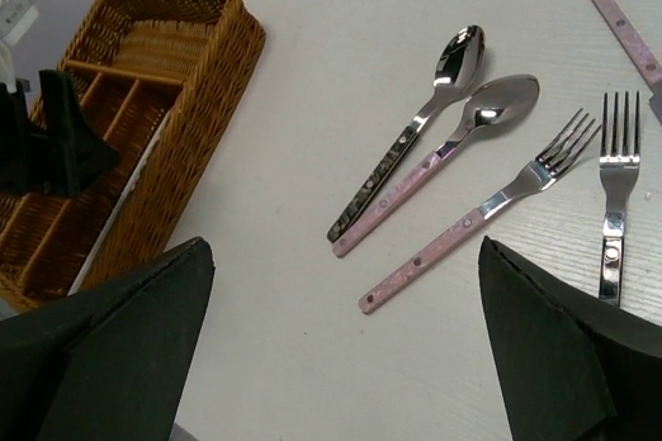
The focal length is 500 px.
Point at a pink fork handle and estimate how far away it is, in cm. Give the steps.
Pixel: (471, 223)
Opposite edges: (361, 308), (481, 215)
Apparent size = √((481 - 361)² + (308 - 215)²) = 152 px
Real size ≈ 11.4 cm
Depth = focal length · real size / apparent size = 500 · 11.4 / 152 = 37.5 cm
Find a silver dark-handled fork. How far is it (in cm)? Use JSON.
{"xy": [620, 153], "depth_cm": 33.6}
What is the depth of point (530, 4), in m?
0.41
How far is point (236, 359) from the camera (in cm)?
41.9
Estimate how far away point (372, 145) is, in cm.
43.7
